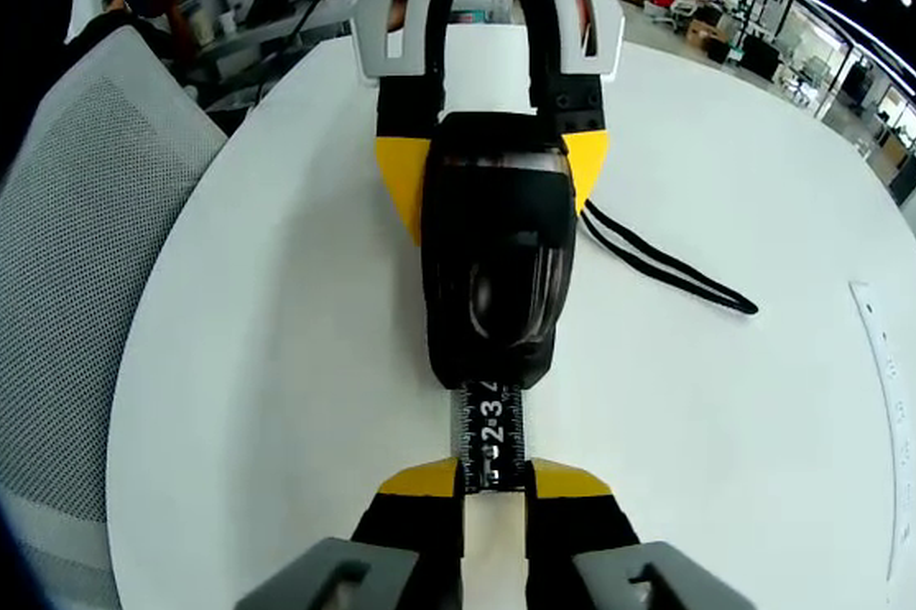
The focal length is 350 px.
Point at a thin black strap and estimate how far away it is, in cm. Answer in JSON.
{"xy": [709, 290], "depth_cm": 17.2}
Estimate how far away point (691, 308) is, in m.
0.166
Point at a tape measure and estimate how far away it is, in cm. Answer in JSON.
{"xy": [489, 410], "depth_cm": 11.5}
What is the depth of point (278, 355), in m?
0.139
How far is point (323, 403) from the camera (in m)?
0.131
